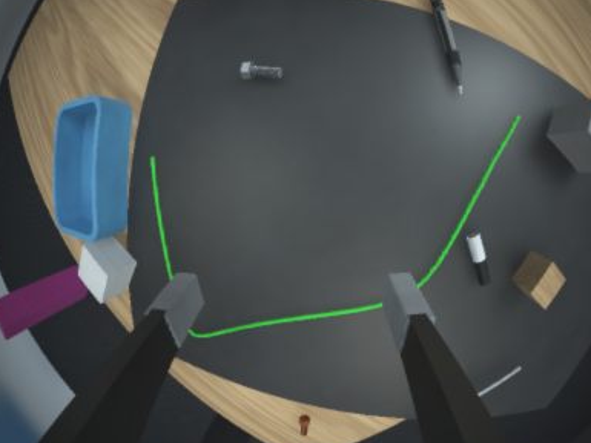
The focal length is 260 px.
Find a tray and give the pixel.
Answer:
[79, 167]

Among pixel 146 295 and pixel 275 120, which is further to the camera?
pixel 146 295

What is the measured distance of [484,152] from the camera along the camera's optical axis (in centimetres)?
14.9

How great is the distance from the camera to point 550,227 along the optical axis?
0.14 meters

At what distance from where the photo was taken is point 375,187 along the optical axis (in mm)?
171

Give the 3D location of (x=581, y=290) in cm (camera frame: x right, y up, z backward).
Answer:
(29.9, -7.7, -14.2)

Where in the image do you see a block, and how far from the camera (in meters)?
[539,279], 0.129 meters

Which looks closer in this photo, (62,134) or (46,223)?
(62,134)

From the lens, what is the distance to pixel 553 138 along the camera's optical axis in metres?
0.13

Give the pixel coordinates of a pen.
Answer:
(444, 31)

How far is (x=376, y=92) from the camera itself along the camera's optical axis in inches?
6.19

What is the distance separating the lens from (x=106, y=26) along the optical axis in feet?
0.62

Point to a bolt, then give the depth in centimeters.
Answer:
(258, 71), 16.0 centimeters

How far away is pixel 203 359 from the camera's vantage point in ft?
0.77

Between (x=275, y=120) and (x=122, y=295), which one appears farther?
(x=122, y=295)

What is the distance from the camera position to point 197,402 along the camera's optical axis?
4.679 ft

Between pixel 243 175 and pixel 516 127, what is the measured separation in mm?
219

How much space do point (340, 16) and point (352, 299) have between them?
0.22m

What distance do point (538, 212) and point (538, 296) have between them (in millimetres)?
70

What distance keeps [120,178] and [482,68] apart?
32.4cm

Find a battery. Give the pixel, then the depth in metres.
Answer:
(479,258), 0.154 metres

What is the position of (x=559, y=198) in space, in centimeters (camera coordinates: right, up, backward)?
(22.7, 1.8, -13.8)
